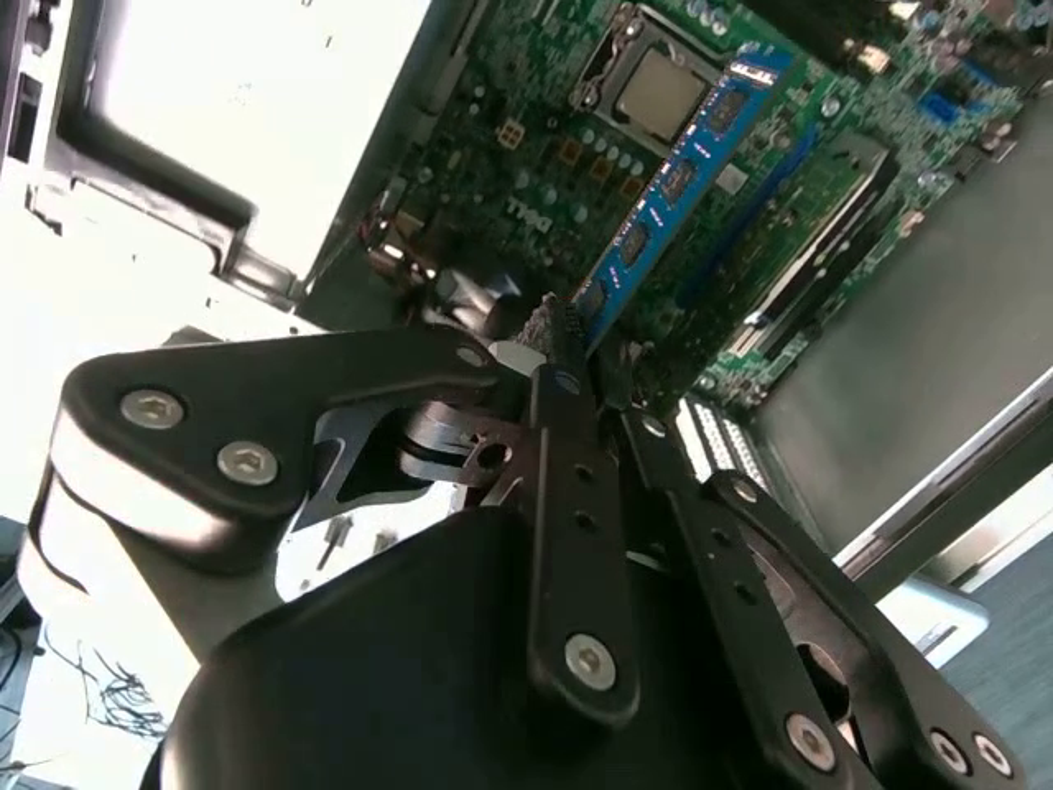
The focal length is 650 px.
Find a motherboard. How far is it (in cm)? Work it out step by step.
Location: (828, 119)
Edge pixels: (400, 204), (930, 204)
Size in pixels = 930 - 400 = 530 px
Actual size ~ 27.7 cm
Distance from the camera = focal length * actual size / size in pixels = 650 * 27.7 / 530 = 34.0 cm
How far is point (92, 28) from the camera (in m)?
0.178
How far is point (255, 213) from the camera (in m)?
0.206
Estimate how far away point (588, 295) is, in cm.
16.8
